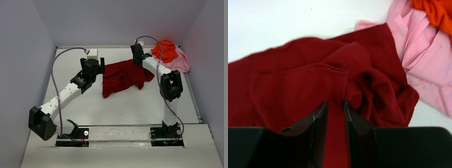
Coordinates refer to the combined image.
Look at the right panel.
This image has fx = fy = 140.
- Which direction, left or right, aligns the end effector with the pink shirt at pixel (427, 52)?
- Right
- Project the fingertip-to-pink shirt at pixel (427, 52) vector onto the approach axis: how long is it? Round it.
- 11 centimetres
